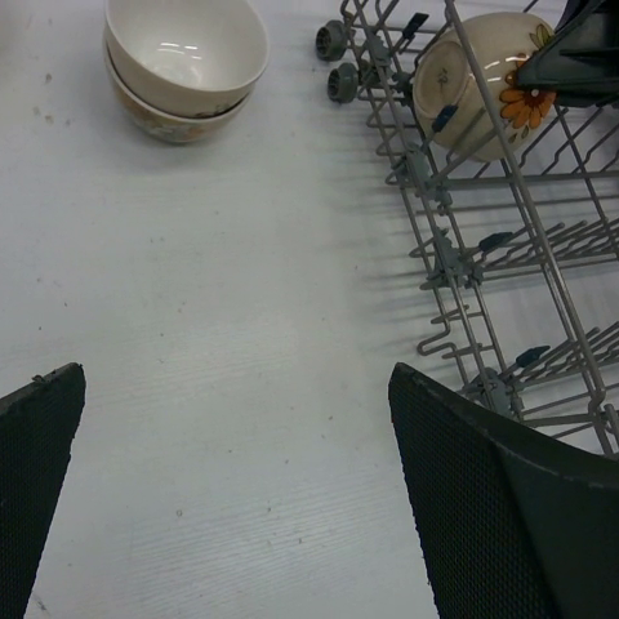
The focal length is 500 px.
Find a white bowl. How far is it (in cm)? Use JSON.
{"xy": [191, 57], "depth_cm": 39.5}
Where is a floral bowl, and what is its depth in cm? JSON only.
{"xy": [503, 39], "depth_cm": 36.5}
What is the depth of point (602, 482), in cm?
6.2
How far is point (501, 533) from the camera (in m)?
0.079
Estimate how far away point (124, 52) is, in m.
0.322
